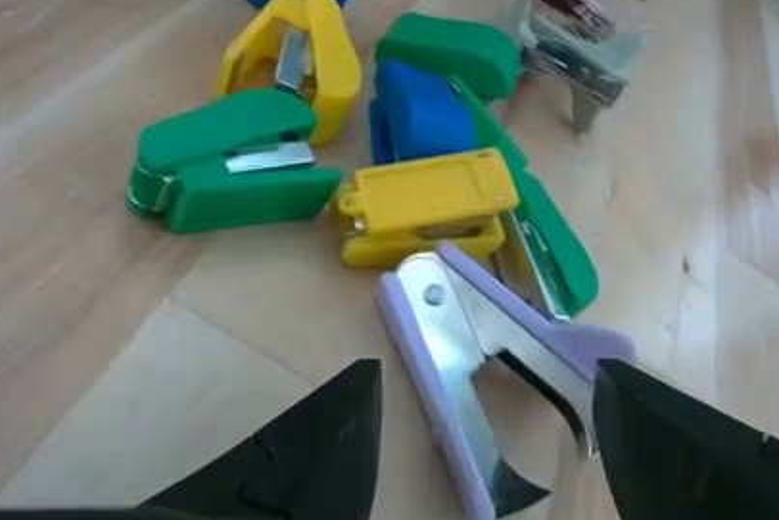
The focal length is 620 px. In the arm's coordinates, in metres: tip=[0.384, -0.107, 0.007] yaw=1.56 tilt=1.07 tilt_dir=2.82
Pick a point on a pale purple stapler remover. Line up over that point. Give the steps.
Pale purple stapler remover: at (459, 321)
Going straight down, the gripper lands at: (459, 408)
Error right in the picture ~ 0.000 m
Error up in the picture ~ 0.018 m
Picture right, in the arm's axes = (cos(yaw), sin(yaw)) = (cos(1.56), sin(1.56)) = (0.011, 1.000)
Picture up, in the arm's axes = (-sin(yaw), cos(yaw)) = (-1.000, 0.011)
Move = error right * picture right + error up * picture up = 0.000 * (0.011, 1.000) + 0.018 * (-1.000, 0.011) = (-0.018, 0.000) m
Goal = tip + move = (0.384, -0.107) + (-0.018, 0.000) = (0.366, -0.107) m
Length of the move = sqrt((-0.018)**2 + 0.000**2) = 0.018 m
Lined up before the move (within 0.02 m)? 0.018 < 0.02, so yes
